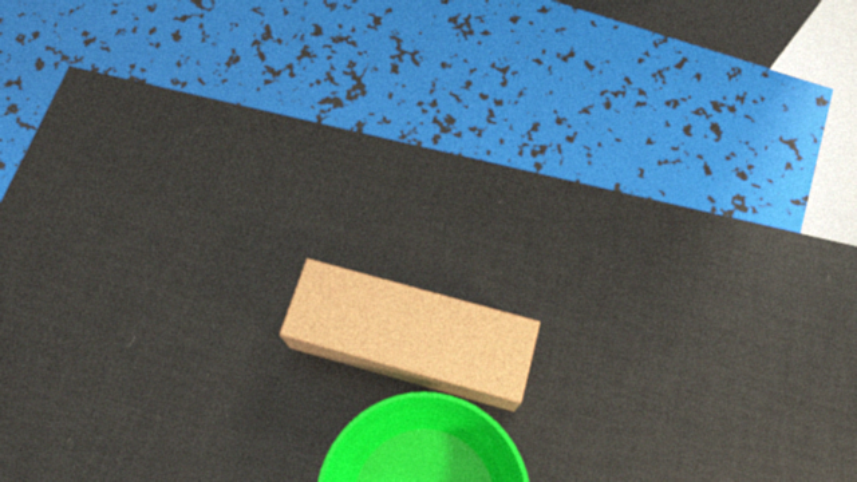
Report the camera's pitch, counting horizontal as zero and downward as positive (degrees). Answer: 69 degrees.
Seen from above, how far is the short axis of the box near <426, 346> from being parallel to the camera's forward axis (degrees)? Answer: 16 degrees.
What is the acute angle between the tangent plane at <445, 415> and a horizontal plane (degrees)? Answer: 65 degrees.
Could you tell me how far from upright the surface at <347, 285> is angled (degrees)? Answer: 90 degrees.
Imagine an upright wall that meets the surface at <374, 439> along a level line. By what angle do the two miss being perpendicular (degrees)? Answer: 62 degrees.
